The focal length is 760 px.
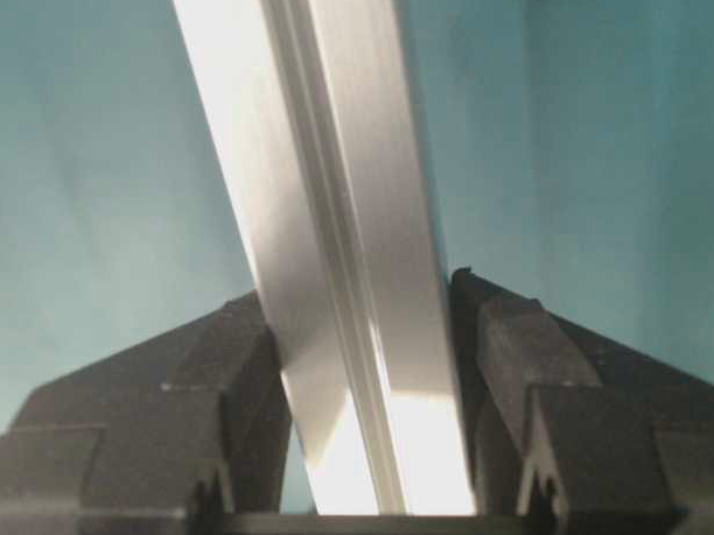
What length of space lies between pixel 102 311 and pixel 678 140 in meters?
0.304

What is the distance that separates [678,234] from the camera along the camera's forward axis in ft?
1.184

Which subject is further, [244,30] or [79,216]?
[79,216]

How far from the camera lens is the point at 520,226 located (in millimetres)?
367

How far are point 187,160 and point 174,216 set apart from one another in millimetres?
32

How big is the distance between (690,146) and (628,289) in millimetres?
76

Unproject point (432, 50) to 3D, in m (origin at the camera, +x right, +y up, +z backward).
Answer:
(0.033, 0.095, -0.334)

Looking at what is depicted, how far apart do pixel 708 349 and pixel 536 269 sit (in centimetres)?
10.1

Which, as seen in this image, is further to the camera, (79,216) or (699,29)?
(79,216)

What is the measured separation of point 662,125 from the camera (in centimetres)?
33.8

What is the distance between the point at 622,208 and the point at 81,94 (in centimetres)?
26.1

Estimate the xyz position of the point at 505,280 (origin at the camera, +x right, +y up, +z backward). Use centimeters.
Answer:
(7.5, -0.6, -38.1)

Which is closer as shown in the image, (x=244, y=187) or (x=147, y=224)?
(x=244, y=187)

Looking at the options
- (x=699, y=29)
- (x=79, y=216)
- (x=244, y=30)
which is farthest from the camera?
(x=79, y=216)

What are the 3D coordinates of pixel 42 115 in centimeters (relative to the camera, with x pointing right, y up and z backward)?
(-15.1, 7.3, -36.4)

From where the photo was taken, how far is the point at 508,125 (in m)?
0.346

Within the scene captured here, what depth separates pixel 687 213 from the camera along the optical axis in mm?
356

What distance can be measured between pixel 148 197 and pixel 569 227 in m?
0.208

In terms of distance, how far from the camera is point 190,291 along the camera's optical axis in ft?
1.332

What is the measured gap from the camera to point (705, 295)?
1.229 feet

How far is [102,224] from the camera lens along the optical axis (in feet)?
1.272

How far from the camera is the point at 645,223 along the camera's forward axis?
36.0cm

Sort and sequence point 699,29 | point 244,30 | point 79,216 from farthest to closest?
point 79,216, point 699,29, point 244,30
